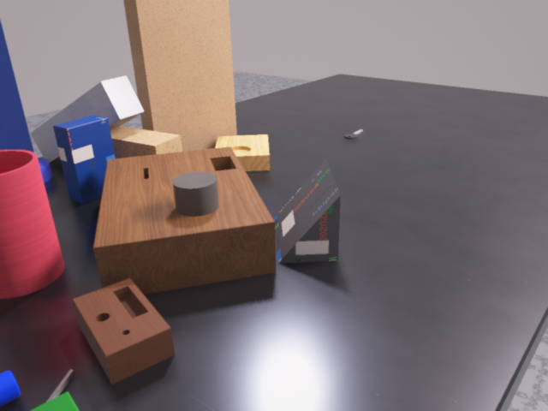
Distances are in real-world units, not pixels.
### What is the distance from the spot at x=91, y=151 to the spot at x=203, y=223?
225 millimetres.

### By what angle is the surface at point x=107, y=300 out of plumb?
90°.

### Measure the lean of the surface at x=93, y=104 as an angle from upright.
0°.

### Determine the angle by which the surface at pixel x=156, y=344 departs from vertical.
0°.

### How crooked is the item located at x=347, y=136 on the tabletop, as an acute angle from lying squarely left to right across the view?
63°.

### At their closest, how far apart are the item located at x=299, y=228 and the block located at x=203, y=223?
5 millimetres.

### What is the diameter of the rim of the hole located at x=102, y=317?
9 millimetres.

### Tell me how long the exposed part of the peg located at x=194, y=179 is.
26 millimetres.

